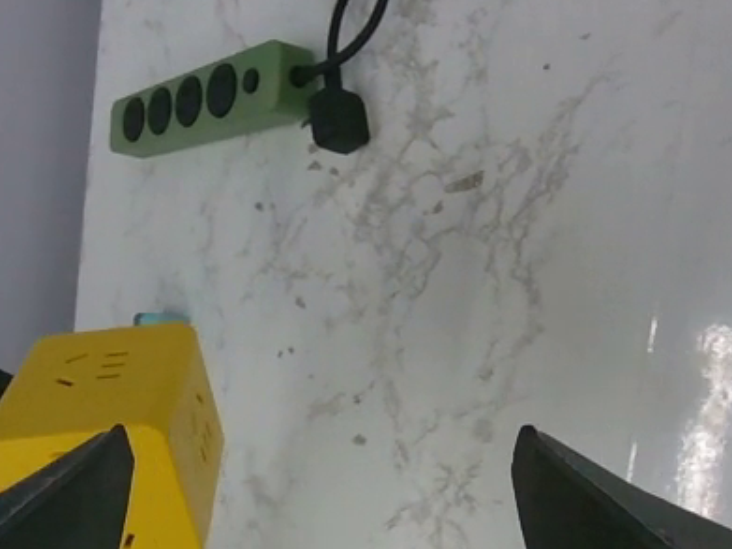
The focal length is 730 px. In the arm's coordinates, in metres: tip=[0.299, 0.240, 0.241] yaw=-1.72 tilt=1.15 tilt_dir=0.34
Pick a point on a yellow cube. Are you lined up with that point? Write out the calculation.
Yellow cube: pixel (139, 379)
Spot straight below the gripper: (715, 415)
Error right in the image ≈ -0.097 m
Error up in the image ≈ 0.016 m
Image right, in the arm's axes = (cos(yaw), sin(yaw)) = (cos(-1.72), sin(-1.72)) = (-0.149, -0.989)
Image up, in the arm's axes = (-sin(yaw), cos(yaw)) = (0.989, -0.149)
Move = error right · image right + error up · image up = -0.097 · (-0.149, -0.989) + 0.016 · (0.989, -0.149) = (0.030, 0.094) m
Target = tip + move = (0.299, 0.240) + (0.030, 0.094) = (0.329, 0.334) m
Length of the move = √(0.030² + 0.094²) = 0.099 m
Lined up (within 0.02 m)? 0.099 ≥ 0.02, so no
